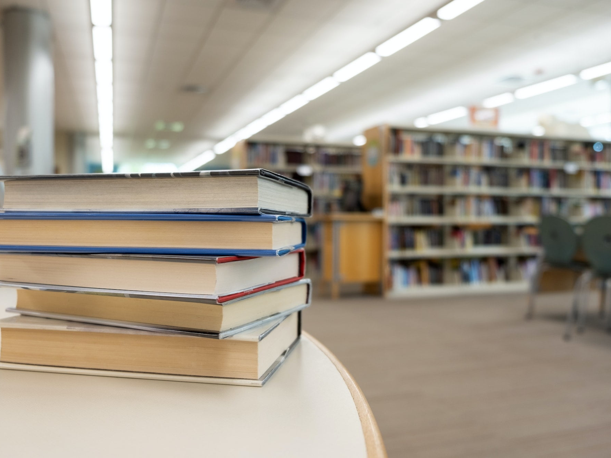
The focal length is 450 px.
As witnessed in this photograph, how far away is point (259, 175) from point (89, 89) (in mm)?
8288

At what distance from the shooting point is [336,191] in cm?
567

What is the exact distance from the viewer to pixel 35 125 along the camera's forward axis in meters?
4.50

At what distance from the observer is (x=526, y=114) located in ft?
33.0

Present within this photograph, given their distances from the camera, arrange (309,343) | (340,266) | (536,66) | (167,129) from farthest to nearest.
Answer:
1. (167,129)
2. (536,66)
3. (340,266)
4. (309,343)

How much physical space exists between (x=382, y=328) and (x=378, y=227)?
1665 millimetres

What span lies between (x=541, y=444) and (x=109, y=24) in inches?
213

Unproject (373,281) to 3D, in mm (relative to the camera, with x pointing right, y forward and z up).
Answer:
(732, 4855, -564)

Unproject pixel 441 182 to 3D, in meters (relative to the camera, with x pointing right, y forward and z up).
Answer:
(1.53, 5.12, 0.52)

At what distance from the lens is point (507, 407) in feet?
6.33

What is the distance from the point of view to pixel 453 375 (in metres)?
2.32

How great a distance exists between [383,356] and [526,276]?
136 inches

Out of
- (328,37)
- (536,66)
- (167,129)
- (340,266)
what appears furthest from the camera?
(167,129)

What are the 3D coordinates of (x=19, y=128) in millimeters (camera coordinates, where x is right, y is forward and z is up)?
(-2862, 4429, 1008)

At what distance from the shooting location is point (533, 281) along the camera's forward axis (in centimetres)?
369

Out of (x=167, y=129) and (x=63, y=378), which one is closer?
(x=63, y=378)

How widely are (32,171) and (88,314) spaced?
15.9 ft

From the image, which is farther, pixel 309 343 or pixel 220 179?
pixel 309 343

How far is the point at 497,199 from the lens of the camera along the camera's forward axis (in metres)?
5.36

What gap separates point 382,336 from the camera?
309cm

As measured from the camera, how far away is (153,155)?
14.6 m

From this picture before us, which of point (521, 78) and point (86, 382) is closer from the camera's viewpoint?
point (86, 382)

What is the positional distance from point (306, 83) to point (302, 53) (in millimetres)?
1321
